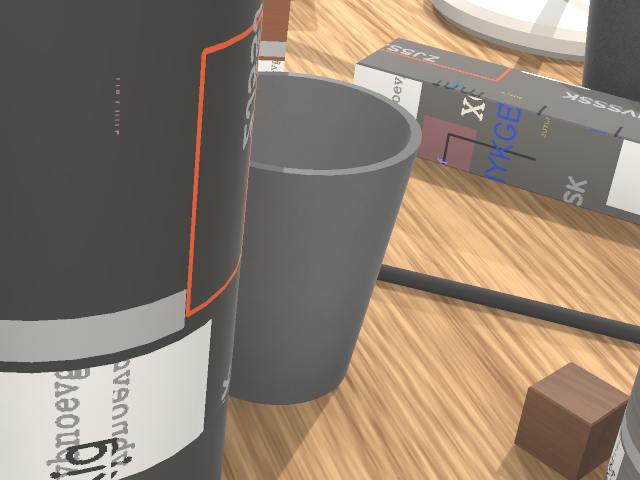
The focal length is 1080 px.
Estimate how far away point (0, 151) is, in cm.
18.1
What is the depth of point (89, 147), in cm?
18.4
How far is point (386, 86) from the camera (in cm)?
47.2
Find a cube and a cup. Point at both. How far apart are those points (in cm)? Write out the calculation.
Cube: pixel (571, 421), depth ≈ 29.4 cm
Cup: pixel (314, 230), depth ≈ 27.9 cm
Difference across the image ≈ 8.7 cm
Depth difference = 29.4 - 27.9 = 1.5 cm
Straight-line distance = sqrt(difference across the image^2 + depth difference^2) = sqrt(8.7^2 + 1.5^2) = 8.8 cm
